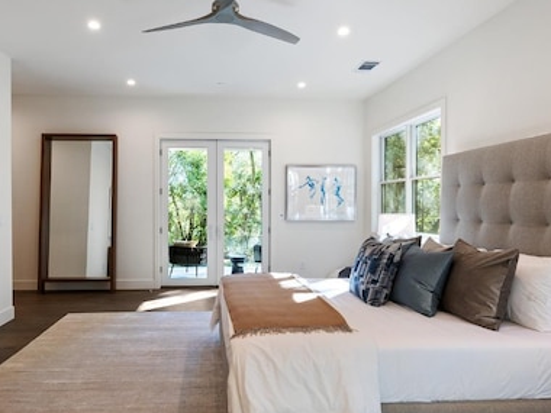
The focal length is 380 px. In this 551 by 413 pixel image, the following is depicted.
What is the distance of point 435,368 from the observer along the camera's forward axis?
1.86m

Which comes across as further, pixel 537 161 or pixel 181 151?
pixel 181 151

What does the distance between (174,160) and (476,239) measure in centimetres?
394

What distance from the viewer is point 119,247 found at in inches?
206

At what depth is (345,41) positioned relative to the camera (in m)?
3.67

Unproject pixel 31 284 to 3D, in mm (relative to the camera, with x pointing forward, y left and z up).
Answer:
(5022, 3561, -1135)

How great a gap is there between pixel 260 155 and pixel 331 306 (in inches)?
146

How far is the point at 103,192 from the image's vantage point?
5.17 meters

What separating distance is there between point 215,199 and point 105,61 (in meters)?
2.37

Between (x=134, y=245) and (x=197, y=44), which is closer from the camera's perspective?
(x=197, y=44)

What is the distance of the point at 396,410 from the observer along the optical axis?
5.95 ft

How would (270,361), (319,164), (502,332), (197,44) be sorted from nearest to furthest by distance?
1. (270,361)
2. (502,332)
3. (197,44)
4. (319,164)

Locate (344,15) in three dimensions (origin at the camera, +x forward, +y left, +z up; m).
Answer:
(3.16, -0.53, 1.54)

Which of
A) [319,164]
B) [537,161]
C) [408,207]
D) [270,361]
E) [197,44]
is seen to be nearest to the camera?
[270,361]

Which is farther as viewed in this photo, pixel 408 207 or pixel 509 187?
pixel 408 207

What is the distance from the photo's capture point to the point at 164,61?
158 inches

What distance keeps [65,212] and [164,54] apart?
2761mm

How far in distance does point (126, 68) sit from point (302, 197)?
2.95 meters

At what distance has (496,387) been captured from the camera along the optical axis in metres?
1.91

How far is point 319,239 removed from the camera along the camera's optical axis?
5.72m

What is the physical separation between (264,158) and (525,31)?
3393 millimetres

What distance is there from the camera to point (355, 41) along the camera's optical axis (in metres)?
3.68

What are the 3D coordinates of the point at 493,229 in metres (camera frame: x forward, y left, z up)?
(3.01, -1.59, -0.18)
